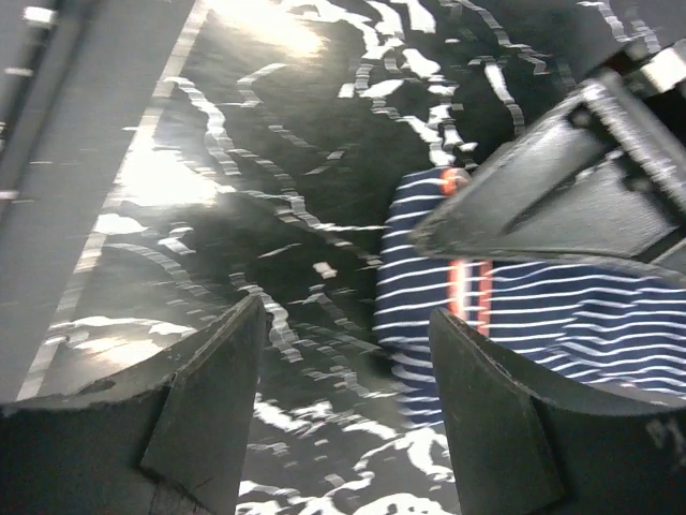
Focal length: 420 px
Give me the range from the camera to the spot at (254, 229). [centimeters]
18.0 centimeters.
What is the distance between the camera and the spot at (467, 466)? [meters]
0.100 meters.
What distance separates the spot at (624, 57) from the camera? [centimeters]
12.9 centimeters.
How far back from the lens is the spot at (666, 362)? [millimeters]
215 millimeters.
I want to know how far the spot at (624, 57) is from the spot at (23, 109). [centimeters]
20.6 centimeters.
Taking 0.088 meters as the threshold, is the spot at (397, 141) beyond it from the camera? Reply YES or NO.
YES.
